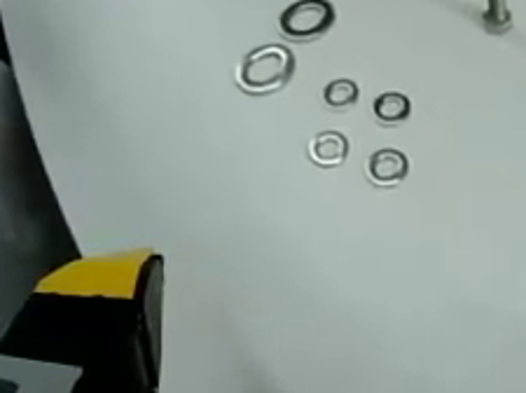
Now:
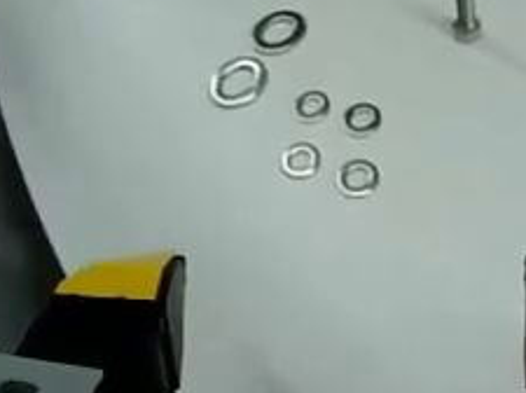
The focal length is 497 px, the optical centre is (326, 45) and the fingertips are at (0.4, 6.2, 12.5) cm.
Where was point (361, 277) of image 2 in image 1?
[386, 268]
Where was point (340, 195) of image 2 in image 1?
[368, 184]
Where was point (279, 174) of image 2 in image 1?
[306, 162]
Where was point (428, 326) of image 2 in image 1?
[451, 321]
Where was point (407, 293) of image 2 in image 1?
[432, 287]
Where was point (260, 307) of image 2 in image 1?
[282, 298]
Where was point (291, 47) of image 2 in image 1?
[319, 35]
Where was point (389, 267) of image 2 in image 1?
[414, 260]
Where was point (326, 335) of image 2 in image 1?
[348, 328]
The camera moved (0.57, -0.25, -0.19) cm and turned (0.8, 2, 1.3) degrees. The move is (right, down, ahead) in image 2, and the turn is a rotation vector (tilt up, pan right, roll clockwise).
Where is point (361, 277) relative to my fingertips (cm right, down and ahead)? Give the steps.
Match in image 1: (386, 268)
Lens distortion: too large to triangulate
Estimated depth ≈ 19.0 cm
Right of the camera ≈ 1.4 cm
Down from the camera ≈ 9.6 cm
Offset = (right, down, depth) − fingertips = (1.4, 9.6, 19.0) − (0.4, 6.2, 12.5) = (1.0, 3.4, 6.5) cm
Would the fingertips close on that exact spot? no
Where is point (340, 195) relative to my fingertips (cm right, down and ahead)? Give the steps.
Match in image 1: (368, 184)
Lens distortion: too large to triangulate
Estimated depth ≈ 22.1 cm
Right of the camera ≈ 0.6 cm
Down from the camera ≈ 6.9 cm
Offset = (right, down, depth) − fingertips = (0.6, 6.9, 22.1) − (0.4, 6.2, 12.5) = (0.2, 0.7, 9.6) cm
Would the fingertips close on that exact spot? no
